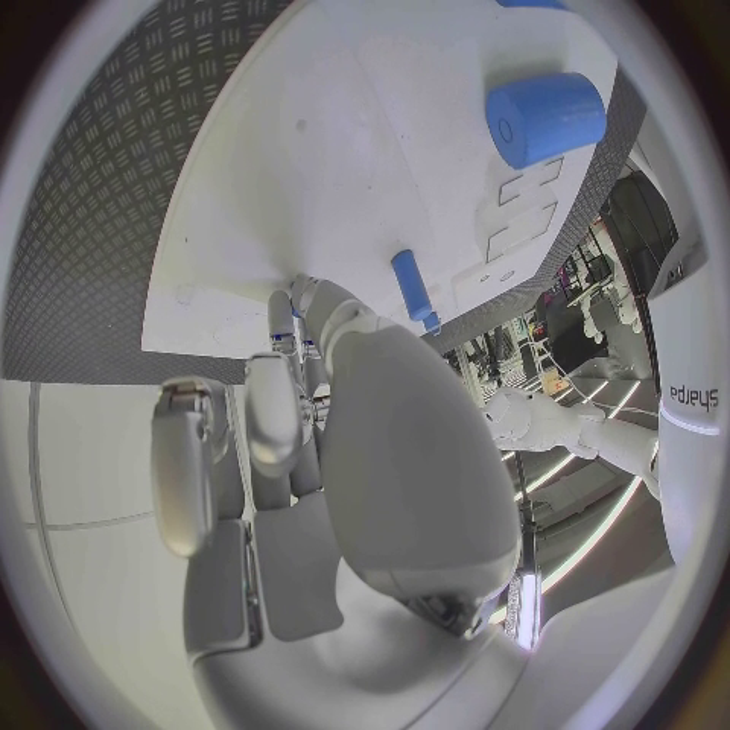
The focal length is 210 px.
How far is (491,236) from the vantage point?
0.126m

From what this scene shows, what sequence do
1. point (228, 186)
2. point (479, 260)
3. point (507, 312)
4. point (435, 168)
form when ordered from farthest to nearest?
point (507, 312)
point (479, 260)
point (435, 168)
point (228, 186)

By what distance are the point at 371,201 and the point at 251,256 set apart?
75mm

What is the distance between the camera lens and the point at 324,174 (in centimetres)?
7.9

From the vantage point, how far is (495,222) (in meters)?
0.120

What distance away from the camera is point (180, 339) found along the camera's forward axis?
0.487 feet

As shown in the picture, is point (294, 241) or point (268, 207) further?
point (294, 241)

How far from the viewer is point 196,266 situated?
9.5 cm

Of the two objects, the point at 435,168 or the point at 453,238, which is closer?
the point at 435,168

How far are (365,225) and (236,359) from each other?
0.203m

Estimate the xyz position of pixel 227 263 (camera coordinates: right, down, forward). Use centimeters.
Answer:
(-7.9, -4.9, 10.3)

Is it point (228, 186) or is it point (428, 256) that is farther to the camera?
point (428, 256)

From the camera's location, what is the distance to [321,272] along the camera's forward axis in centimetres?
14.1

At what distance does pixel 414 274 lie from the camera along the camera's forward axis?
13.0cm

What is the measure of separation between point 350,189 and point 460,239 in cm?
10.9

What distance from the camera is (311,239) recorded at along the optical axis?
112 millimetres

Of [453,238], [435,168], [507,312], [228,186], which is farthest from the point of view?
[507,312]

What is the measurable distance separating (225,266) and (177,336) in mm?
95

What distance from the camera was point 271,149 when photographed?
0.201ft

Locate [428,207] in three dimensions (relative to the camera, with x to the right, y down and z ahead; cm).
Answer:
(4.6, -8.2, 11.4)

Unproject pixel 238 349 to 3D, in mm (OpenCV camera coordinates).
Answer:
(-134, -14, 206)

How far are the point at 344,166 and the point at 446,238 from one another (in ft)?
0.336

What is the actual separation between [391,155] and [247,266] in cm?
9.8
